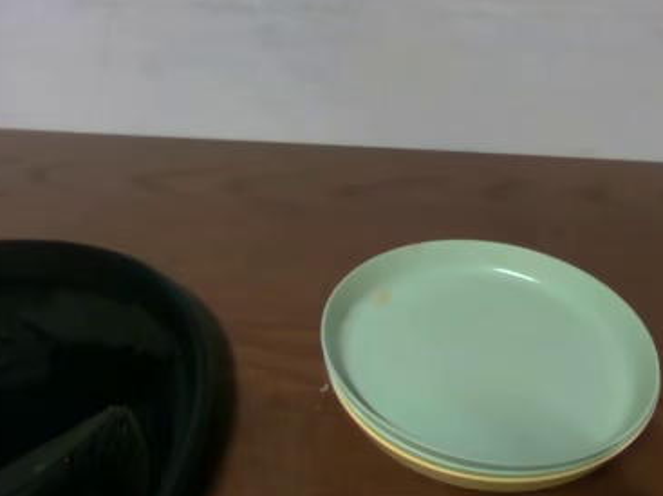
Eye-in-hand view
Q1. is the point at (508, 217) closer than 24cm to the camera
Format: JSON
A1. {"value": false}

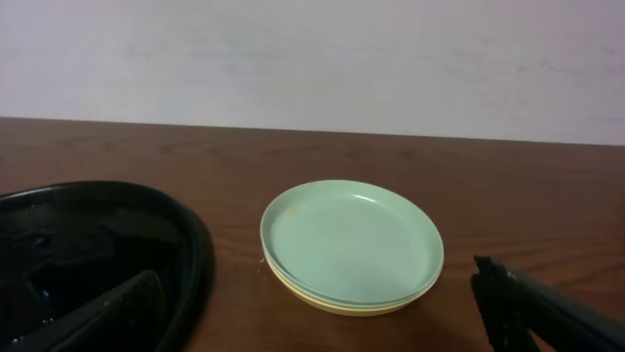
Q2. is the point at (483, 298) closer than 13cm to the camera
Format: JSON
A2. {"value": true}

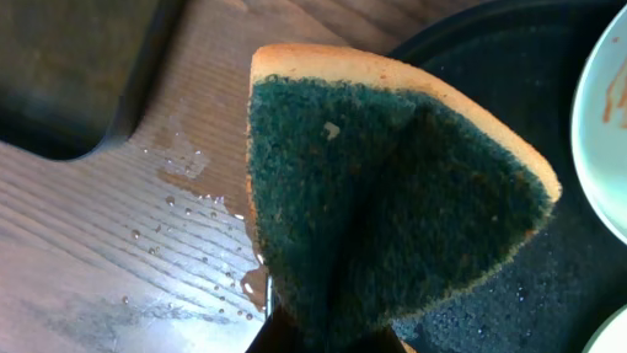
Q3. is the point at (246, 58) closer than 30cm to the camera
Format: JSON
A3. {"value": true}

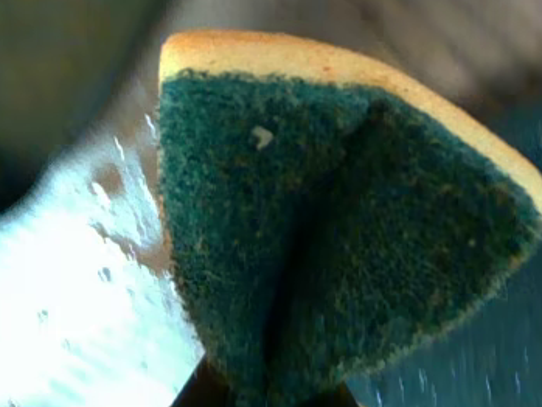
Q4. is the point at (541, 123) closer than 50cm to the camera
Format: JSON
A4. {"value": true}

